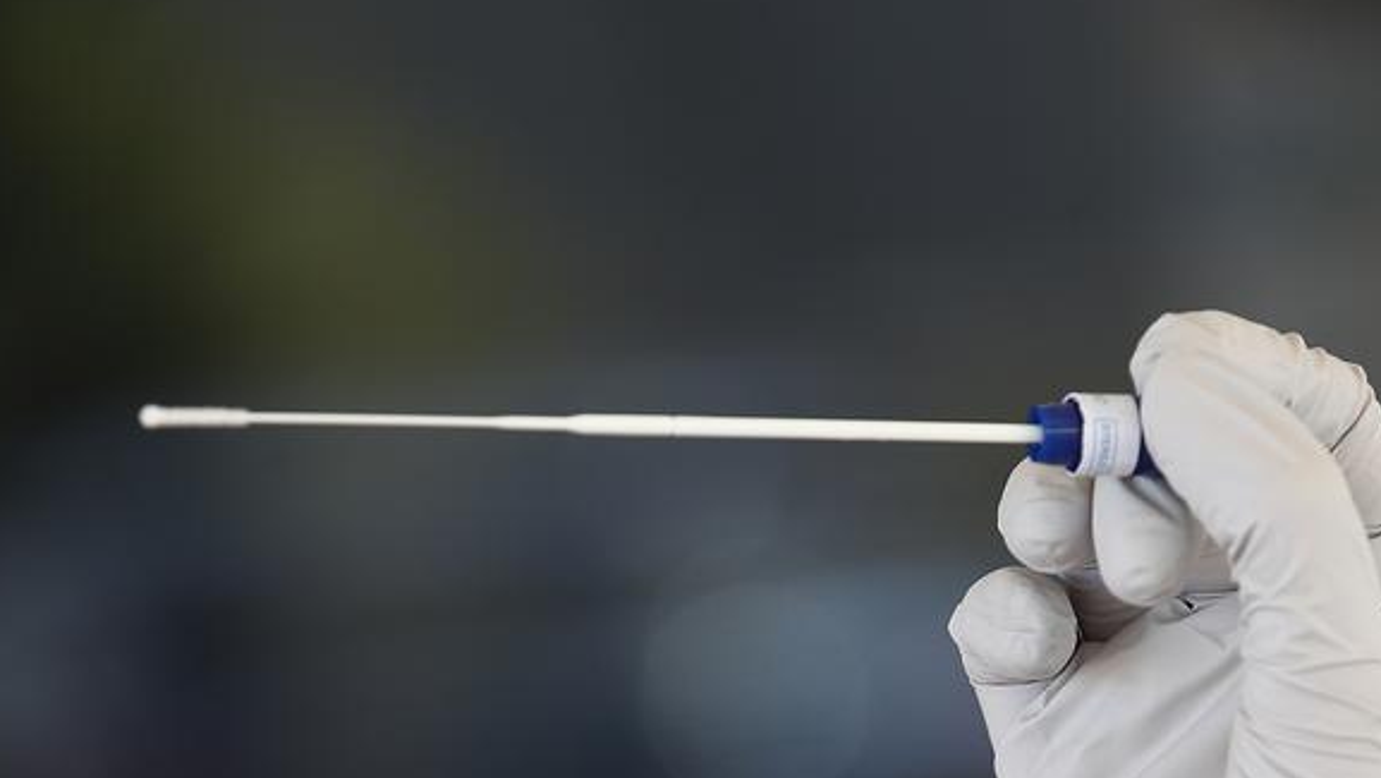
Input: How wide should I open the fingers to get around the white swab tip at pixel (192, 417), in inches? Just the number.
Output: 0.1
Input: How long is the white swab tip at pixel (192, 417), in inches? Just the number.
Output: 0.6
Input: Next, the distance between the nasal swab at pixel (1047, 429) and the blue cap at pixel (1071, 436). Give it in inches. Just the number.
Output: 0.2
